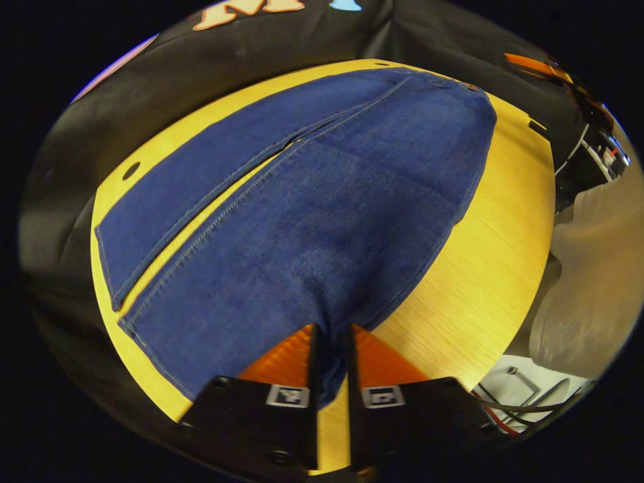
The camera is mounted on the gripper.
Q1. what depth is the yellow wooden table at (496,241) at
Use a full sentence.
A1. From where the picture was taken, the yellow wooden table at (496,241) is about 15.7 centimeters away.

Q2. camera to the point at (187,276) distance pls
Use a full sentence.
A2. From where the picture was taken, the point at (187,276) is about 17.5 centimeters away.

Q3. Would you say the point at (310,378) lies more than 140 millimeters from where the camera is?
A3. no

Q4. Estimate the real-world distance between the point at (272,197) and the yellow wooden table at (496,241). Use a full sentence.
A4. Measured point to point, the point at (272,197) and the yellow wooden table at (496,241) are 22.5 centimeters apart.

